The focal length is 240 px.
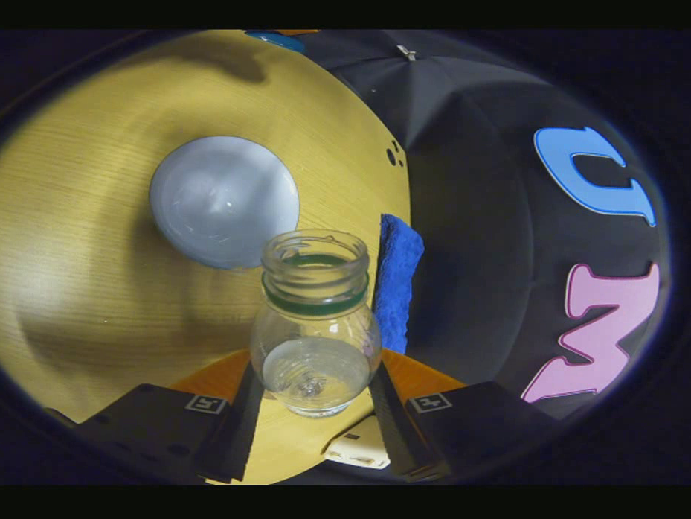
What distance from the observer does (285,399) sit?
102 millimetres

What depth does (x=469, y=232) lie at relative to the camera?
1.420 feet

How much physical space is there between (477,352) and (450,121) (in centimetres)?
55.0

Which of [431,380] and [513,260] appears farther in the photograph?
[513,260]

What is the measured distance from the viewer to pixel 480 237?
1.362 feet

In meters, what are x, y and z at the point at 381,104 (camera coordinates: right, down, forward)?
(0.112, -0.458, 0.493)

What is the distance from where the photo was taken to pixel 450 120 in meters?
0.415

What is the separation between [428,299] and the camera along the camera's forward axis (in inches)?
18.57

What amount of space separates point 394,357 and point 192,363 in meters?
0.132

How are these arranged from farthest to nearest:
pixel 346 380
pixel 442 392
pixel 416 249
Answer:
pixel 416 249 → pixel 346 380 → pixel 442 392

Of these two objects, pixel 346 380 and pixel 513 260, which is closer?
pixel 346 380

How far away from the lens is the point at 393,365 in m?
0.113

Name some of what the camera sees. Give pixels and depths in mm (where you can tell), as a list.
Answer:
- teacup (225, 202)
- towel (399, 280): 432 mm
- clear water bottle (314, 324)

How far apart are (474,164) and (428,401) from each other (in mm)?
529

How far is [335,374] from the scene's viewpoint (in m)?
0.100

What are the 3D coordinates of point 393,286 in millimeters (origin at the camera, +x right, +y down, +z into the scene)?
(86, 54, 414)

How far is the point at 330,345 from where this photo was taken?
0.316 feet

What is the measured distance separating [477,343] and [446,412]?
393mm
